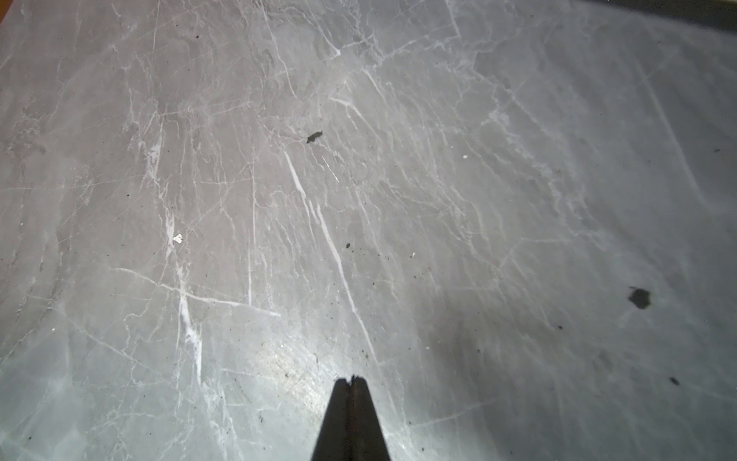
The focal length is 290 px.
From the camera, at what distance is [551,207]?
0.136 meters

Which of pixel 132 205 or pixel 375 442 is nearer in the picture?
pixel 375 442

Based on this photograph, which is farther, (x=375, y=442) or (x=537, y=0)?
(x=537, y=0)

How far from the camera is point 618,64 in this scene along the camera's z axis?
0.138m

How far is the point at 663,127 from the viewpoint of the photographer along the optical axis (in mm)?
130

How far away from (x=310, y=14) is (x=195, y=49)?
9.6 cm

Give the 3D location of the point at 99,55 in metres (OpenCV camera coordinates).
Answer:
(-0.244, -0.148, 0.245)

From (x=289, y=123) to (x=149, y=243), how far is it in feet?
0.409

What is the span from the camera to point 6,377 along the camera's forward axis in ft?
0.682

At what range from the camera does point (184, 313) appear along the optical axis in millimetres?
176

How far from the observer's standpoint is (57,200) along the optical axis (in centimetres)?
22.7

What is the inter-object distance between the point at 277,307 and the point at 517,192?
13.4cm

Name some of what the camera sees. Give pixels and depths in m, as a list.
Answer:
- grey bench (258, 154): 0.181 m

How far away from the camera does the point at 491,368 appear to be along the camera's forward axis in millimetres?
131

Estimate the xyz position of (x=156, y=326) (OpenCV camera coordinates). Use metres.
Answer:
(-0.137, 0.058, 0.180)

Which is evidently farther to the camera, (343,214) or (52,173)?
(52,173)

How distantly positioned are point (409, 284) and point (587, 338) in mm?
73

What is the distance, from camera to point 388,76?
167mm
